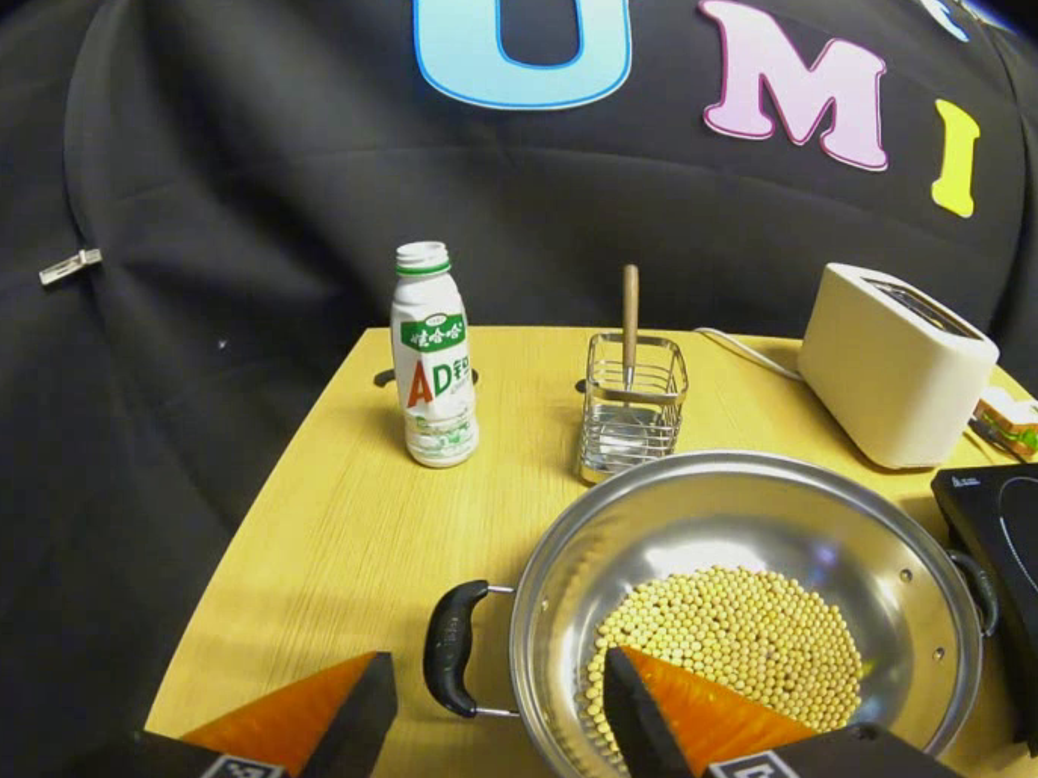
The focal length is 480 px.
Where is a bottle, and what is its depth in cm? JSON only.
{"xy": [434, 357], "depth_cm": 33.4}
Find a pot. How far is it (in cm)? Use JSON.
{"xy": [739, 550], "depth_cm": 29.1}
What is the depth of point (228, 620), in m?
0.263
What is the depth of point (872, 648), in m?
0.209
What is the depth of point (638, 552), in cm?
28.7
